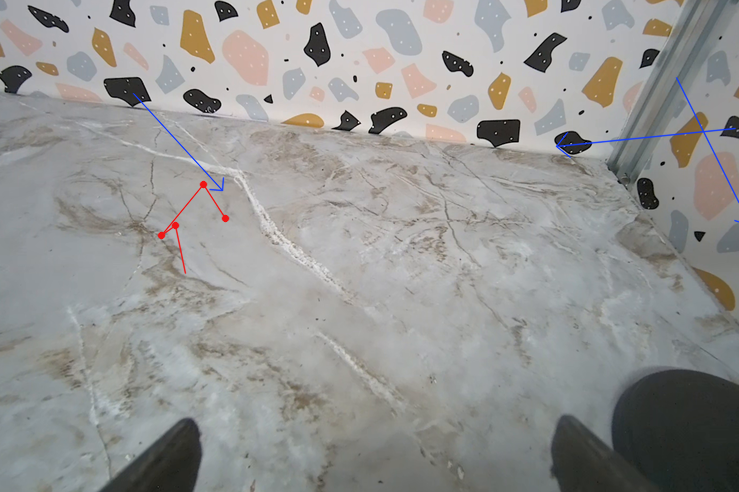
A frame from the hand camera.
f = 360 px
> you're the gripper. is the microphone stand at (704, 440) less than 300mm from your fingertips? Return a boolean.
true
